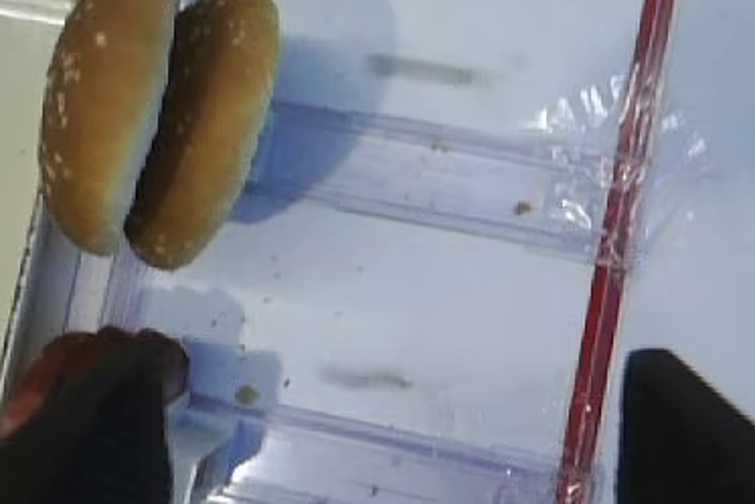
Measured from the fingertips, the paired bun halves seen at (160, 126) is 6.7 in away.
